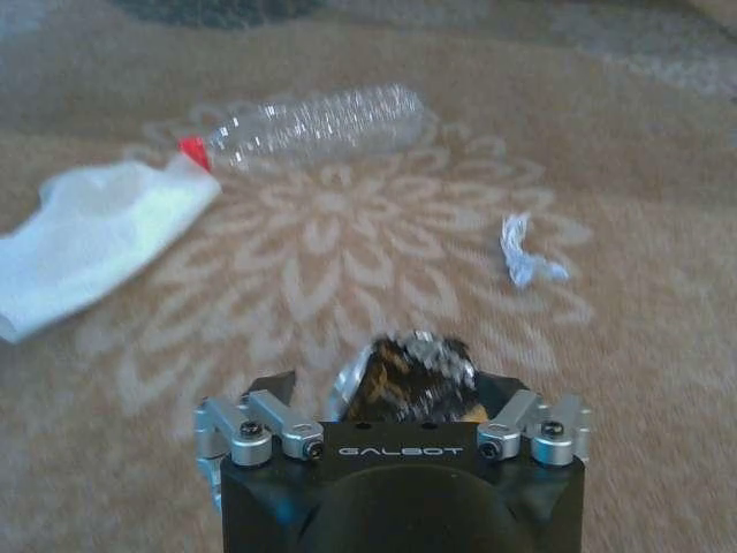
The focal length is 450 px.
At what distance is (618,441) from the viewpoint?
0.866 feet

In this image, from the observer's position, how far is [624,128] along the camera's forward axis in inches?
21.33

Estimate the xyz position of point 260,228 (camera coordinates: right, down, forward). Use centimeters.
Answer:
(-8.4, -4.2, 37.1)

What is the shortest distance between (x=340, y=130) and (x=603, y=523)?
1.245ft

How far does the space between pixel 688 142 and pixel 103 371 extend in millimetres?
640

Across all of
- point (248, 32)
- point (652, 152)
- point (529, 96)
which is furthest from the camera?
point (248, 32)

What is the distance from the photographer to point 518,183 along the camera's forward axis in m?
0.443

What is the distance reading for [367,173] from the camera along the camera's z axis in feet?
1.430

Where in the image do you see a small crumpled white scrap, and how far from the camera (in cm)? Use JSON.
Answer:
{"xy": [522, 263], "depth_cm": 35.2}

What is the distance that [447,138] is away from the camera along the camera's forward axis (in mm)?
493

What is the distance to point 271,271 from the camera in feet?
1.113

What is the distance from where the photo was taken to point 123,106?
0.495 meters

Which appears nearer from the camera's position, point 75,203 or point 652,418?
point 652,418

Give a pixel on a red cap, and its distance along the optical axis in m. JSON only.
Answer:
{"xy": [196, 152], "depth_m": 0.371}

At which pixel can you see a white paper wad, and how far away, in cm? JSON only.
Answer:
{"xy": [98, 236], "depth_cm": 31.1}

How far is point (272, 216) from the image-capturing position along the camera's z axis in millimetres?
383

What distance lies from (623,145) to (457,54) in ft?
0.942

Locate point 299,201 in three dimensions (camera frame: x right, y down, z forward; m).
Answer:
(-0.056, -0.070, 0.400)

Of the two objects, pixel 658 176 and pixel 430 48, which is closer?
pixel 658 176

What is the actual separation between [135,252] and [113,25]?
528mm
